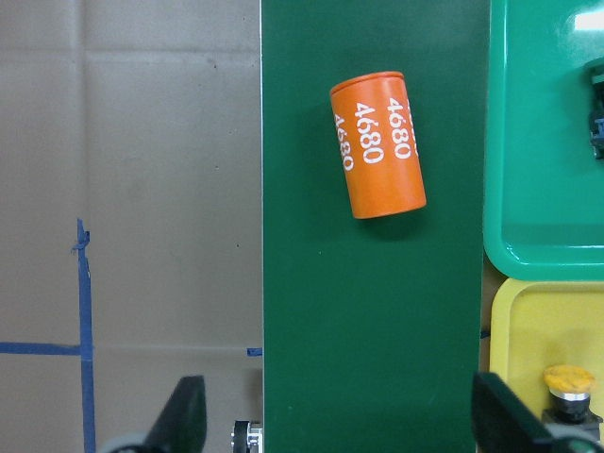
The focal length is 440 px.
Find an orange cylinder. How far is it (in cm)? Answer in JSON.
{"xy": [370, 104], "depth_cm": 25.4}
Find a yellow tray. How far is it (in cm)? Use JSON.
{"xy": [545, 325], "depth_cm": 36.6}
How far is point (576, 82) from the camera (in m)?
0.348
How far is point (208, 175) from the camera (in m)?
0.360
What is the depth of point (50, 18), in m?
0.351
